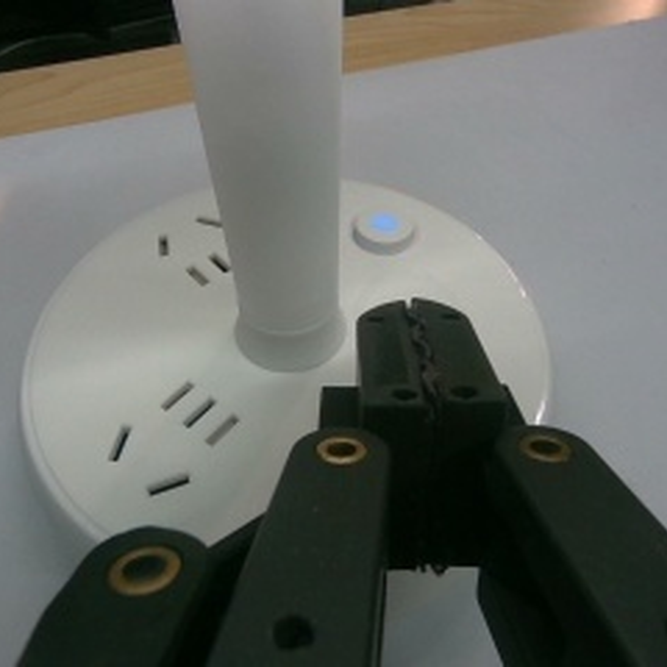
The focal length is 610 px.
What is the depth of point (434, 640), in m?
0.122
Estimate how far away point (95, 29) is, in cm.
155.1
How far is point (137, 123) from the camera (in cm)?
23.7
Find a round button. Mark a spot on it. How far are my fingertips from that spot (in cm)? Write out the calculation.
Where the fingertips would meet: at (401, 373), depth ≈ 11.4 cm
Round button: at (384, 229), depth ≈ 15.3 cm
Forward = object depth - fingertip depth = 15.3 - 11.4 = 3.9 cm
Right of the fingertips ≈ -0.1 cm
Down from the fingertips ≈ -3.4 cm
Distance = √(forward² + right² + down²) = √(3.9² + (-0.1)² + (-3.4)²) = 5.2 cm
